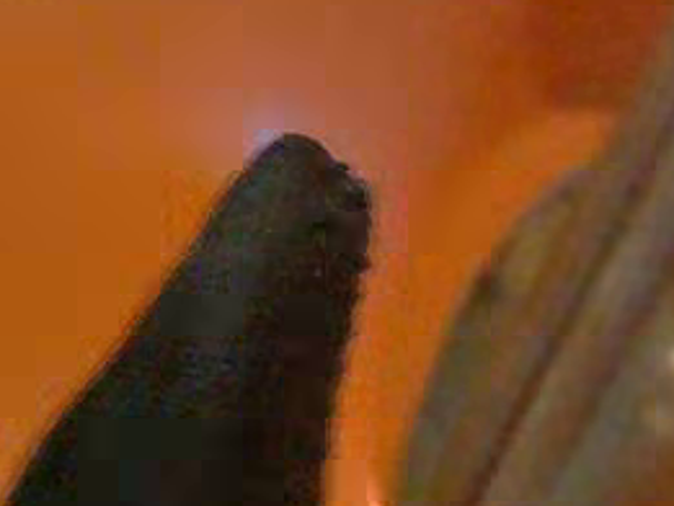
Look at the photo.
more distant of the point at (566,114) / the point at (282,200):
The point at (566,114).
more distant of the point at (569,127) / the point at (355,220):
The point at (569,127).
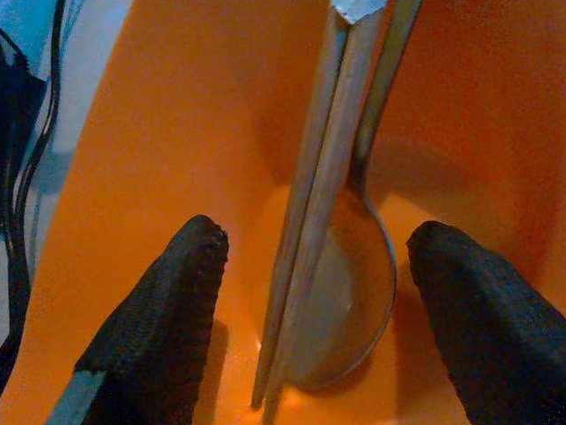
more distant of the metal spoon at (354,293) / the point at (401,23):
The metal spoon at (354,293).
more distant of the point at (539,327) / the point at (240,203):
The point at (240,203).
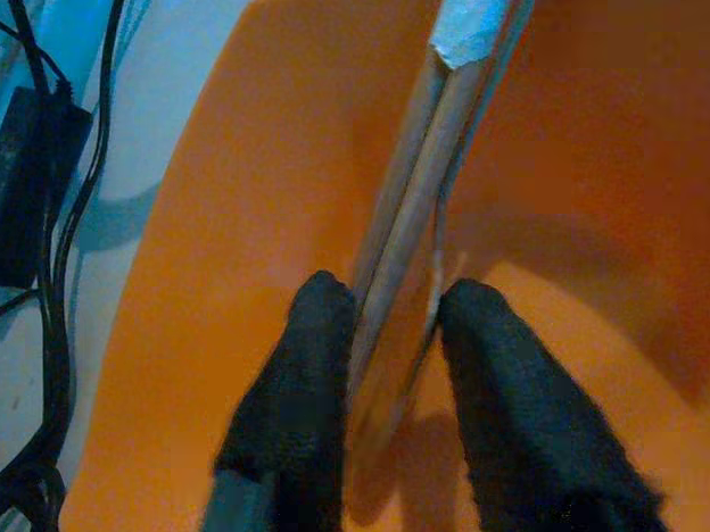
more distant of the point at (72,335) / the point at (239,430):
The point at (72,335).
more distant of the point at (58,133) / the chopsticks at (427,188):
The point at (58,133).
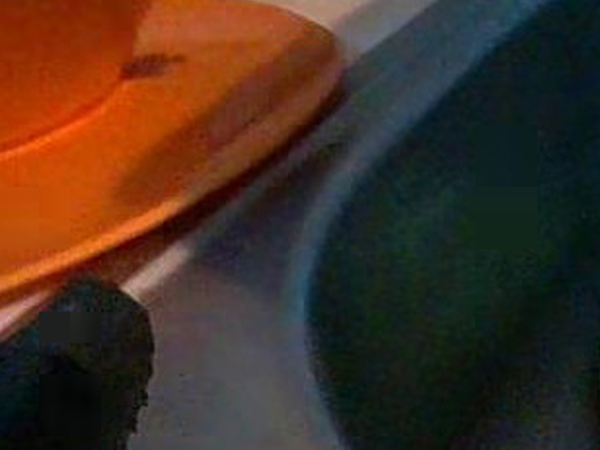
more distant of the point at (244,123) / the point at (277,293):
The point at (244,123).
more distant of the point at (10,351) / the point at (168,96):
The point at (168,96).
